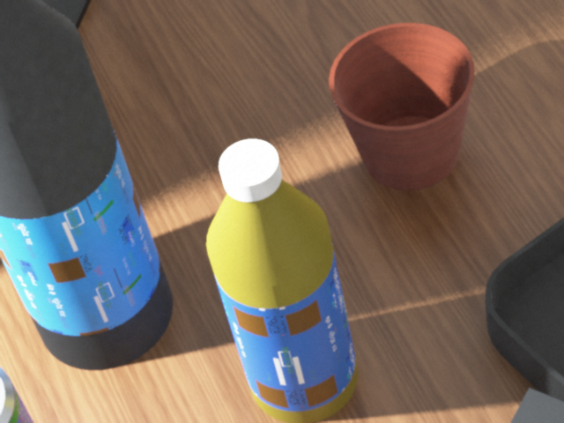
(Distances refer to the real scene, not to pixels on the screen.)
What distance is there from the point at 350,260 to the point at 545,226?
0.413 feet

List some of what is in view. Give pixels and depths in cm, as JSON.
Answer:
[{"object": "cup", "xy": [404, 94], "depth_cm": 101.5}]

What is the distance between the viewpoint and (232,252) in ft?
2.58

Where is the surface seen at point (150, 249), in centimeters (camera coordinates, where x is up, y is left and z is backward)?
(-2.3, 7.9, -91.0)

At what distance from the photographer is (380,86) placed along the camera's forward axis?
1.01m

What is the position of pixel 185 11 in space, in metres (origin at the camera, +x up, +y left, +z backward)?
(0.150, 0.072, -1.130)

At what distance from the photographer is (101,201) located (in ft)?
2.74

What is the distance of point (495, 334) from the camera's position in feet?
2.94

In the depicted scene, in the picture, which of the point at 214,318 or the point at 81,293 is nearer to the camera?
the point at 81,293

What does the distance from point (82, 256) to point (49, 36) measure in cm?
14.5

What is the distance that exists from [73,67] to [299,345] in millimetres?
197

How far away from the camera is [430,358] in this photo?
35.90 inches

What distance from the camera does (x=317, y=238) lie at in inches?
31.17

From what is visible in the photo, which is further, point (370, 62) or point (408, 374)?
point (370, 62)

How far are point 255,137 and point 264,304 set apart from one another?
263 mm

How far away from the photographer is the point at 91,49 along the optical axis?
1.12 m

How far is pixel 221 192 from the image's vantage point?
1016 millimetres

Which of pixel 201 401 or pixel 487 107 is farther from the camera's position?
pixel 487 107
